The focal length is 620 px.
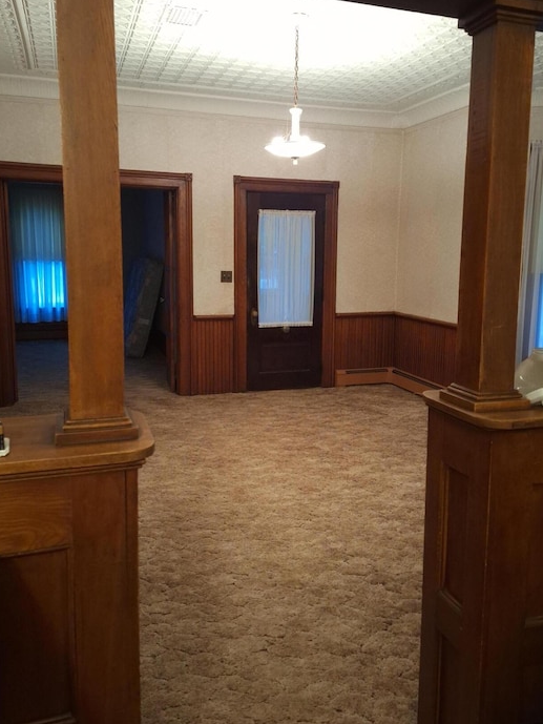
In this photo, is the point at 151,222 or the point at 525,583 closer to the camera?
the point at 525,583

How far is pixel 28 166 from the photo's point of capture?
218 inches

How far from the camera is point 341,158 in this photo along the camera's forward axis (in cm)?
646

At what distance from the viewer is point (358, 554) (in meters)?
3.22

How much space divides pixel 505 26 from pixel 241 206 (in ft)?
15.7

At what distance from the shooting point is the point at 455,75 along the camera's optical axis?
5095 mm

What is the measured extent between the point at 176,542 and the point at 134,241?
7.84m

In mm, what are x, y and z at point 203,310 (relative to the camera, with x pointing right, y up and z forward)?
(-690, 523, 6282)

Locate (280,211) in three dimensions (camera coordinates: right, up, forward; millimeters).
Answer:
(97, 1552, 6376)

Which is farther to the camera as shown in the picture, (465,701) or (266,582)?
(266,582)

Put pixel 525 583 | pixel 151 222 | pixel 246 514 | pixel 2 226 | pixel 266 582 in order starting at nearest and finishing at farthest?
pixel 525 583 < pixel 266 582 < pixel 246 514 < pixel 2 226 < pixel 151 222

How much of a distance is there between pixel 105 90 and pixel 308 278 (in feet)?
17.5

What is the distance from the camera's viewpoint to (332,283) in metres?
6.63

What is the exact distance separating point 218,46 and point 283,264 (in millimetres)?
2445

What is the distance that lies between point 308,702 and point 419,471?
2329 millimetres

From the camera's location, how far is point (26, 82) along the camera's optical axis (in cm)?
539

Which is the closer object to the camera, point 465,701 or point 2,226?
point 465,701

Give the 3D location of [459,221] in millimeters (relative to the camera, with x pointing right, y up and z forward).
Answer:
(1712, 1283, 5620)

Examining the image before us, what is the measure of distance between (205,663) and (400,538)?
4.52 feet

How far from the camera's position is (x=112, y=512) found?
4.68 ft

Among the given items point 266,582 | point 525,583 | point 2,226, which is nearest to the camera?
point 525,583

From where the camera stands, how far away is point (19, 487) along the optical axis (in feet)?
4.46

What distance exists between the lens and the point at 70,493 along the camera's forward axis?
139 centimetres
